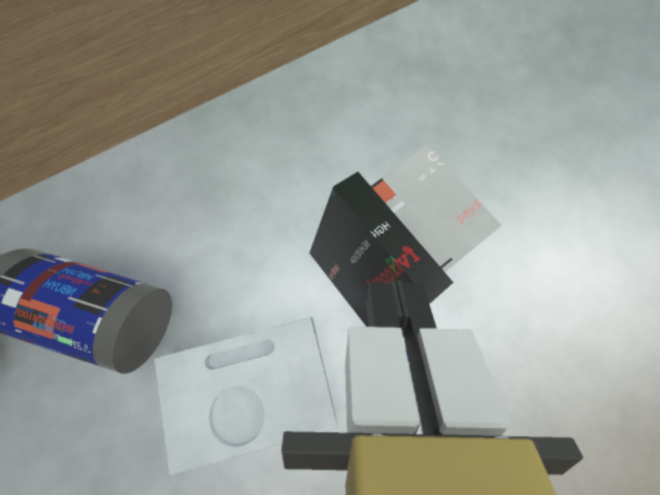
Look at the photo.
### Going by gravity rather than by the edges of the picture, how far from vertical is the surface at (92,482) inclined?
About 90°.

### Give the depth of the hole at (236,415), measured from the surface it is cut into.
About 0.007 m.

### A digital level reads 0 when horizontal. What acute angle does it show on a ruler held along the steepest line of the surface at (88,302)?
About 19°.

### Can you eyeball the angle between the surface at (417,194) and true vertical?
About 90°.

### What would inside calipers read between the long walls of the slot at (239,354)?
About 0.012 m.

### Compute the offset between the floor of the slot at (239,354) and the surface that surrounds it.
About 0.010 m.

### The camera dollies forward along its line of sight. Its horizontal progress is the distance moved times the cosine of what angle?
About 77°.

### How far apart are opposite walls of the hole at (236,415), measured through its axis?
About 0.042 m.

